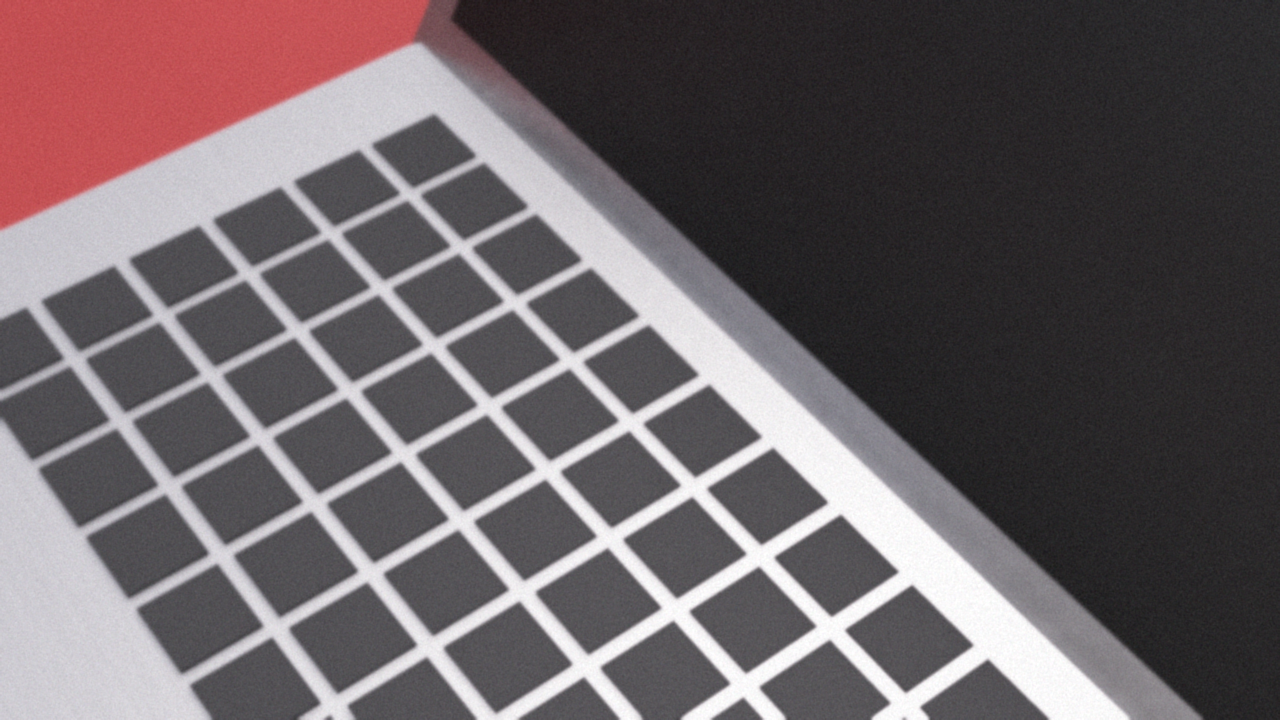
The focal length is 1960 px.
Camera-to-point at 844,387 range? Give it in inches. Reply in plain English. Around 14.3 in.
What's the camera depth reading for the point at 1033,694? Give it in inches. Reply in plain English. About 12.9 in from the camera.
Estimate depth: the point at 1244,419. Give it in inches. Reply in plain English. Maybe 12.2 in.
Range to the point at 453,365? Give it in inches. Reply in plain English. 14.8 in from the camera.
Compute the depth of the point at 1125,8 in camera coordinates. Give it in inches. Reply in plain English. 12.6 in, roughly.
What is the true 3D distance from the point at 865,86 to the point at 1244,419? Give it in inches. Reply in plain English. Roughly 3.6 in.
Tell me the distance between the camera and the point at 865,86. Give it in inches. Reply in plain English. It's about 14.0 in away.
